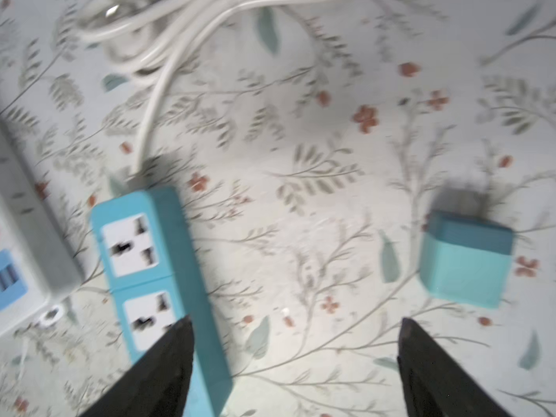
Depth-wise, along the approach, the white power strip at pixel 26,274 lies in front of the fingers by 8.1 centimeters.
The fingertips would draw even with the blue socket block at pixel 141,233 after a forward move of 8.1 centimeters.
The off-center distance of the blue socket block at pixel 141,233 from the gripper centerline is 10.0 centimeters left.
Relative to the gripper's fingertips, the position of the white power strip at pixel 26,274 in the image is higher.
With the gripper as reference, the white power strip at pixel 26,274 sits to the left.
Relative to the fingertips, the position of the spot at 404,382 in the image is lower.
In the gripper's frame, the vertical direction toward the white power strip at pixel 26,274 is down.
